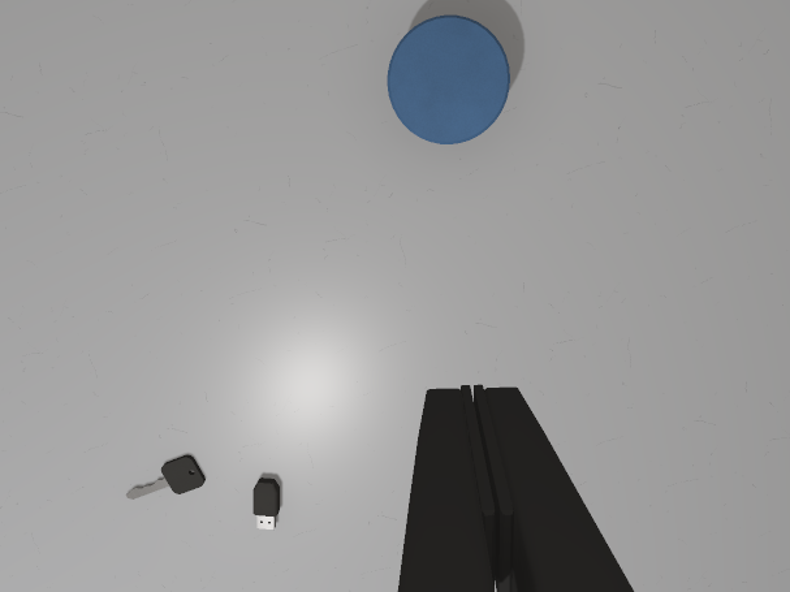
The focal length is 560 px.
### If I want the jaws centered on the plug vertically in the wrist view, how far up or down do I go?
down by 18.4 centimeters

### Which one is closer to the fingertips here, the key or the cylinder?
the cylinder

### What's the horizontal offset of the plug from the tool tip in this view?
left by 11.2 centimeters

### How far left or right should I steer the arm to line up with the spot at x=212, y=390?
left by 14.4 centimeters

